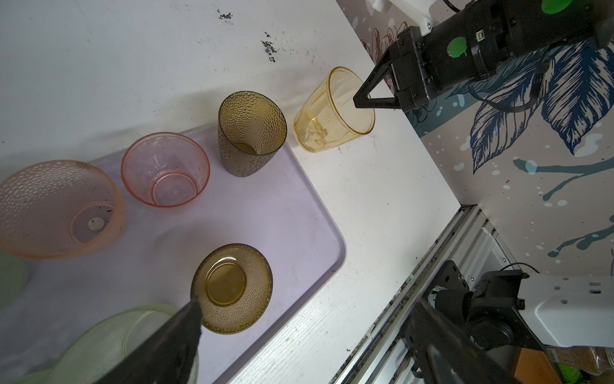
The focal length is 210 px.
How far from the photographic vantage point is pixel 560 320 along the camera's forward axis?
246mm

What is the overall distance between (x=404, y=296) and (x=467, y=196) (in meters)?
0.354

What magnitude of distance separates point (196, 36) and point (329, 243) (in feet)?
1.273

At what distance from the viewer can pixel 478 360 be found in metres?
0.064

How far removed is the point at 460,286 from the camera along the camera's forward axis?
43.1 cm

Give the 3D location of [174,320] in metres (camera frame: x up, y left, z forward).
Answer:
(-0.046, 0.048, 0.079)

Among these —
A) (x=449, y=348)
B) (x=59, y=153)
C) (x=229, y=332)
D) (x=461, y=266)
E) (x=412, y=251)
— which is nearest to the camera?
(x=449, y=348)

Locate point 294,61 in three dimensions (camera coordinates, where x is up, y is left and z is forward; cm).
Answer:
(23.8, 2.3, 44.0)

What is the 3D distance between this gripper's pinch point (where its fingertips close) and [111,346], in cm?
13.2

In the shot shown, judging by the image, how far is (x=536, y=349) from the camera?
28.3 centimetres

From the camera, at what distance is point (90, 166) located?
182mm

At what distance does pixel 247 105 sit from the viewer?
27.0 cm

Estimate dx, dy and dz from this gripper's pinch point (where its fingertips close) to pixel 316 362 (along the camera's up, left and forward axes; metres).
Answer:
(-0.169, -0.015, 0.196)

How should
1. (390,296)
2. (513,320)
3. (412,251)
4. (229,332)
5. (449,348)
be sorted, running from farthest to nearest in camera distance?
(412,251)
(390,296)
(513,320)
(229,332)
(449,348)

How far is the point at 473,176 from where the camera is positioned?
1.809 feet

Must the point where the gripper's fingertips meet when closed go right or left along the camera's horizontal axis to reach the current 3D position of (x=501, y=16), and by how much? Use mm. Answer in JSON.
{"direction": "right", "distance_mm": 154}

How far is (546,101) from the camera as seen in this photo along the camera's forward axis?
1.314 feet

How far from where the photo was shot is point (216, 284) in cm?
26.4

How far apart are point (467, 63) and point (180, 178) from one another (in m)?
0.333

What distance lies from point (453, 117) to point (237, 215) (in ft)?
1.802

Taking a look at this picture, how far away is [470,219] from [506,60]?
464mm

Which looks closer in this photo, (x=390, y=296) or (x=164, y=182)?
(x=164, y=182)

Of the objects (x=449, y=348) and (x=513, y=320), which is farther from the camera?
(x=513, y=320)

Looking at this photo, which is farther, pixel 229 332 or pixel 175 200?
pixel 175 200

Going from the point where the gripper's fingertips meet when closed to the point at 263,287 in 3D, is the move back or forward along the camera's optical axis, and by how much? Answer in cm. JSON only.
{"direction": "forward", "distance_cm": 13.7}

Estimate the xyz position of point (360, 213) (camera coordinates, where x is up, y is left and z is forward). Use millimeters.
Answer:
(-46, -100, 396)

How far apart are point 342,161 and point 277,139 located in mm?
176
